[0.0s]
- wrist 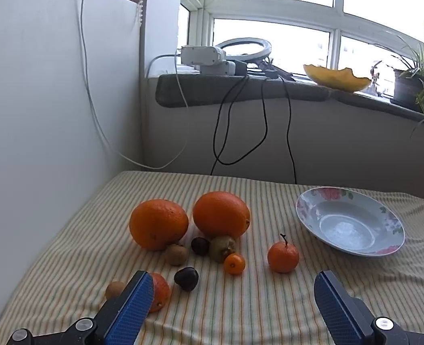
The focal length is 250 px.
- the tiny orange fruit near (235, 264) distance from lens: 25.5 cm
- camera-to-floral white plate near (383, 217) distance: 32.8 cm
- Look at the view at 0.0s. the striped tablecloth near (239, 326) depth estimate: 19.7 cm
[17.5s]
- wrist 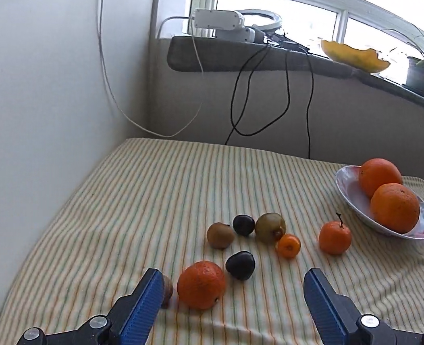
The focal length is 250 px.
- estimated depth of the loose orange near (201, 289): 16.6 cm
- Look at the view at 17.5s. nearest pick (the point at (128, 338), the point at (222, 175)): the point at (128, 338)
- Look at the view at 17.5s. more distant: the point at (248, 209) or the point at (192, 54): the point at (192, 54)
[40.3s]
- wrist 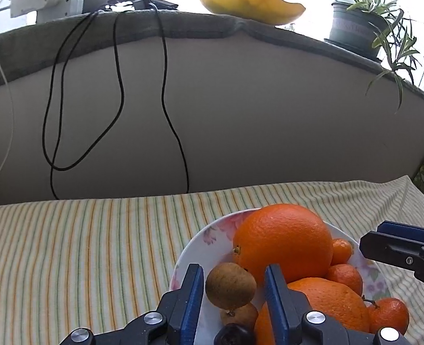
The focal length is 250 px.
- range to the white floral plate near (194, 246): 17.4 cm
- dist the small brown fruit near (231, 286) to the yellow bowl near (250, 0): 36.7 cm
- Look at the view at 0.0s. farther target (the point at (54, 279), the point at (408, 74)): the point at (408, 74)
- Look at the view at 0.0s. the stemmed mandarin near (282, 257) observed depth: 25.6 cm
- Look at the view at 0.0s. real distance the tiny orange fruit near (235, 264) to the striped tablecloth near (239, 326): 7.2 cm
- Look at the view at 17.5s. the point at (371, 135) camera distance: 54.4 cm
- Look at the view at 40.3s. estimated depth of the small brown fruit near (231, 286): 10.8 cm
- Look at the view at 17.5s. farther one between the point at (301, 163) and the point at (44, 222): the point at (301, 163)
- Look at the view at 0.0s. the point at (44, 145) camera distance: 29.5 cm
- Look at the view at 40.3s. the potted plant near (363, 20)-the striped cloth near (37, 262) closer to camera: the striped cloth
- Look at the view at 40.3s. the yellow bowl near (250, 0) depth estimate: 30.0 cm
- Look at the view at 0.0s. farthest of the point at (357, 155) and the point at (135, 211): the point at (357, 155)
